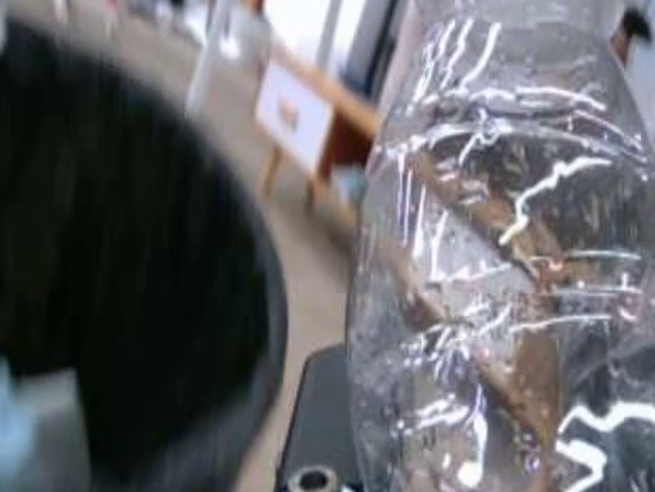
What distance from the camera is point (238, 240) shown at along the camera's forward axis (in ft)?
1.332

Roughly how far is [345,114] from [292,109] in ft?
0.881

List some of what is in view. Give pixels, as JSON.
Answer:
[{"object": "bottle", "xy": [521, 378]}, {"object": "bin", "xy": [27, 308]}]

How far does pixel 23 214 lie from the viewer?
1.466 ft

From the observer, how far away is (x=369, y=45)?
4.349 meters

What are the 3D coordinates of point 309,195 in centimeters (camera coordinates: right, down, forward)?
(-6.4, -14.6, 280.5)

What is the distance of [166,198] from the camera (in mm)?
440

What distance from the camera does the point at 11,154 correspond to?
0.442 meters

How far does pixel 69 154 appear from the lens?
1.471 ft

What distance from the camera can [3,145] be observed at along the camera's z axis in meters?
0.440

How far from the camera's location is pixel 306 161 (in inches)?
89.92

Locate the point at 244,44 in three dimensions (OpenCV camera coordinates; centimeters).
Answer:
(-54.3, -101.5, 494.8)
